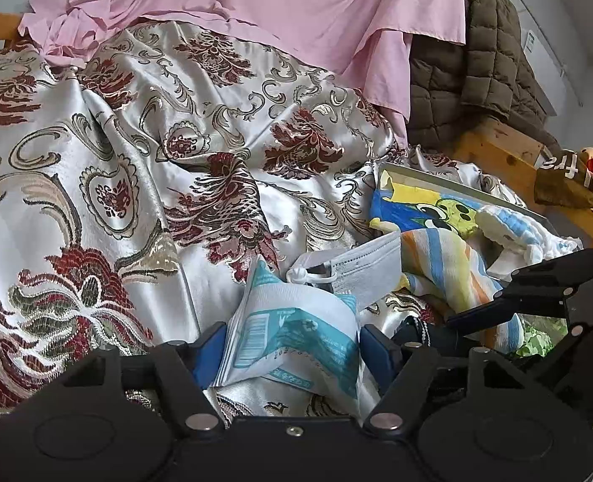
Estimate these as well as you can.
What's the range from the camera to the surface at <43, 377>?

7.1 centimetres

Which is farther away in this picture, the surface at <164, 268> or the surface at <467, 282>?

the surface at <467, 282>

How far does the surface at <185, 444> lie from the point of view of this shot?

4.9 centimetres

